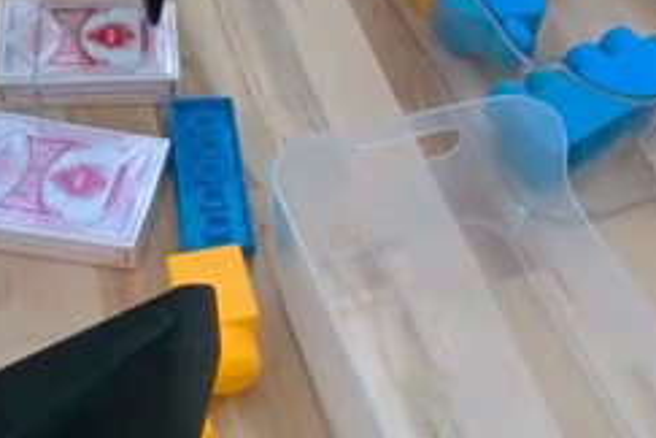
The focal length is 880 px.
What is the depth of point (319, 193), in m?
0.398
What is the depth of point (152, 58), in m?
0.466
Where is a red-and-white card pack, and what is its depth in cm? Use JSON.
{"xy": [41, 193], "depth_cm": 39.7}
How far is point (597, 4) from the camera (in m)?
0.614
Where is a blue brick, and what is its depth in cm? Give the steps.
Location: (203, 114)
Edges: (177, 180), (244, 172)
Size in the image = √((244 − 177)² + (180 − 172)²) = 67 px
Real size ≈ 3.2 cm
Depth = focal length × real size ÷ size in the image = 880 × 3.2 ÷ 67 = 42.0 cm
